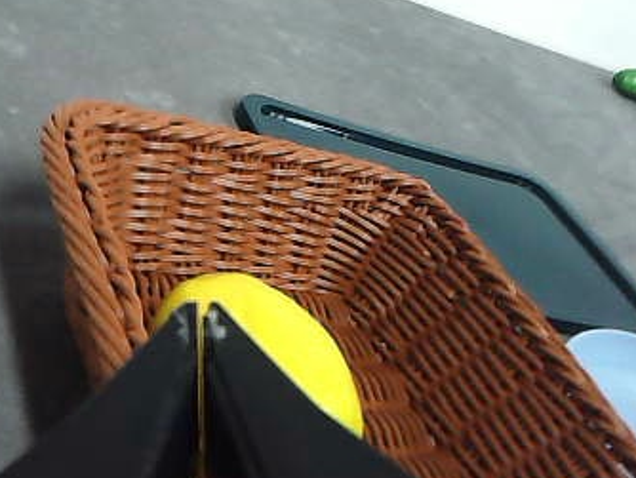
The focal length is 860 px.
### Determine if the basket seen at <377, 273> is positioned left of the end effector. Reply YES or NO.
NO

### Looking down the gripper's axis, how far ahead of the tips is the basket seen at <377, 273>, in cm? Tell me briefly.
22.6 centimeters more.

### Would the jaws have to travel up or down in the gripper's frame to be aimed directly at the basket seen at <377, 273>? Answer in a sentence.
Move the gripper down.

